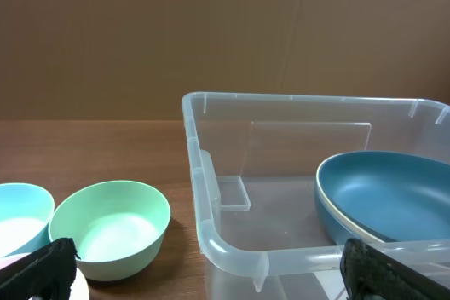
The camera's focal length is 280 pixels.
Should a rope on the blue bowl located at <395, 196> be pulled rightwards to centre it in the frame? no
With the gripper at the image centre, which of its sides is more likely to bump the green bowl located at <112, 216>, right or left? left
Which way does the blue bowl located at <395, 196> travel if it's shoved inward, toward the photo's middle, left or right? left
